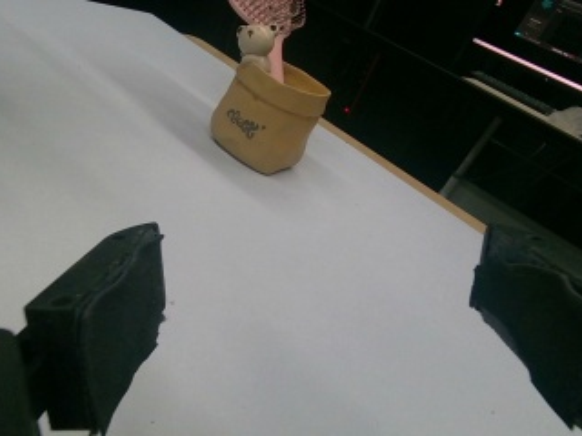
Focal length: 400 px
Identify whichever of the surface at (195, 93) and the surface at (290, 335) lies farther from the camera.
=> The surface at (195, 93)
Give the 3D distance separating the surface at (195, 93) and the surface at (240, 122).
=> About 136 millimetres
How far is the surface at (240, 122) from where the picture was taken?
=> About 319 millimetres
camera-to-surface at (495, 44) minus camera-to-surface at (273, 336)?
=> About 1278 millimetres
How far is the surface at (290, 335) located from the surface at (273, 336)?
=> About 10 millimetres
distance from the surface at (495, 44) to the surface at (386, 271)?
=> About 1537 millimetres
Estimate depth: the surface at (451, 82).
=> About 1100 millimetres
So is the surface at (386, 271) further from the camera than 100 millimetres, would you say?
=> Yes
